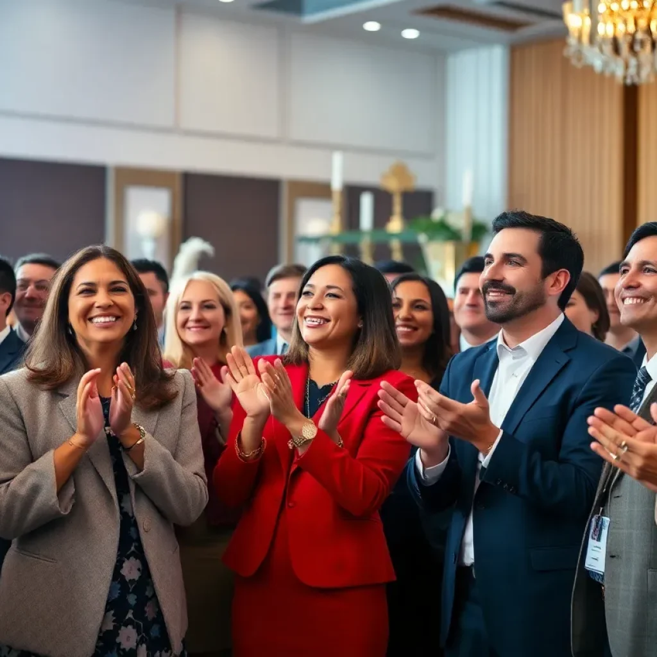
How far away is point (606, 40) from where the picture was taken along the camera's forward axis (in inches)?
273

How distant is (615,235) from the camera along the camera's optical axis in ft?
35.7

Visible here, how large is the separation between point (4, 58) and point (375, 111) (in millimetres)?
4129

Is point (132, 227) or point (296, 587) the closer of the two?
point (296, 587)

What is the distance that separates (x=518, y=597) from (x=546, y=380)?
1.83 feet

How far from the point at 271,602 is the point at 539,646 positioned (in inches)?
28.6

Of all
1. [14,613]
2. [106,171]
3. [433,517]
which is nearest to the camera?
[14,613]

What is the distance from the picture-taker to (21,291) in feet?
14.5

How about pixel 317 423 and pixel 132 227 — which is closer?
pixel 317 423

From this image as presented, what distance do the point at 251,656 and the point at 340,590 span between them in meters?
0.33

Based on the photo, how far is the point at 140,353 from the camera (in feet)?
9.43

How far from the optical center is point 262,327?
5516 millimetres

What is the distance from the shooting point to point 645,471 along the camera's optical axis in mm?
2129

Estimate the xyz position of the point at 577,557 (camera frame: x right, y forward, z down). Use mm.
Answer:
(637, 2648, 586)

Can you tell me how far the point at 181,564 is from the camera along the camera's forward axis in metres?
3.15

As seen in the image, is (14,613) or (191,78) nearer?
(14,613)

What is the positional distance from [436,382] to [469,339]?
23.4 inches

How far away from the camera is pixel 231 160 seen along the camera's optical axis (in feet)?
34.5

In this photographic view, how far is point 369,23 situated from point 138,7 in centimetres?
234

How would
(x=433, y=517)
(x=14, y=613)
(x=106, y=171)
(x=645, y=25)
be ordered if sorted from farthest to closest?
(x=106, y=171), (x=645, y=25), (x=433, y=517), (x=14, y=613)

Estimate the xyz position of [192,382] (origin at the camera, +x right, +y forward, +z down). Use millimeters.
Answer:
(-386, 2930, 154)

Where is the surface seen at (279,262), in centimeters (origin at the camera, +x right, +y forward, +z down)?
(-52, 1100, -71)

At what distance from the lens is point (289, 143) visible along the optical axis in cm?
1087
